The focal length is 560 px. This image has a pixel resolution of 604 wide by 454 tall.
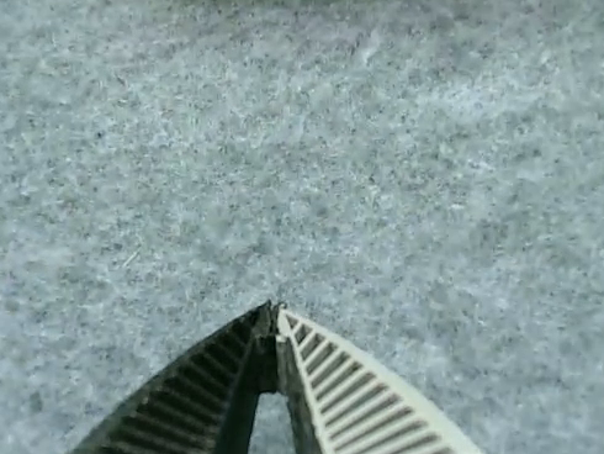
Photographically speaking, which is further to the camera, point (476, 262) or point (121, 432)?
point (476, 262)

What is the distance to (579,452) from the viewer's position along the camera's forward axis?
12.8 centimetres

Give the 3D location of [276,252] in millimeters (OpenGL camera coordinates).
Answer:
(-6, -6, -141)

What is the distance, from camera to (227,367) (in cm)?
10.9

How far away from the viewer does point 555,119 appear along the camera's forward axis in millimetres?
138

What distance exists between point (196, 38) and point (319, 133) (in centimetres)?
4.2

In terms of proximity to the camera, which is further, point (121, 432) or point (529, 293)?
point (529, 293)

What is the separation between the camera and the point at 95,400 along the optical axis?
14.0 centimetres

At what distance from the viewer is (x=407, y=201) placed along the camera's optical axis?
13.9cm

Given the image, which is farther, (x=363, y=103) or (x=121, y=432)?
(x=363, y=103)

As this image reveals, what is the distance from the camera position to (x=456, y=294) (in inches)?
5.33

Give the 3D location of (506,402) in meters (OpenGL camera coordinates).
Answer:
(0.048, -0.042, -0.131)

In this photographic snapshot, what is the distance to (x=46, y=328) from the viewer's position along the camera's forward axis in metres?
0.144

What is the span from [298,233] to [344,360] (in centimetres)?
4.3

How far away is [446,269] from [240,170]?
58mm

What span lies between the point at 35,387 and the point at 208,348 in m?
0.060

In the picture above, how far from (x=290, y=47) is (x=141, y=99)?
42 millimetres

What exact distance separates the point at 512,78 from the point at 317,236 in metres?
0.063

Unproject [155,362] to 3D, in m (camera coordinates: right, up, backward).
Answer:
(-0.037, -0.034, -0.140)

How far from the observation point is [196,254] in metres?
0.143

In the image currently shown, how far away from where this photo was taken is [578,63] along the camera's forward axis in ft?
0.458
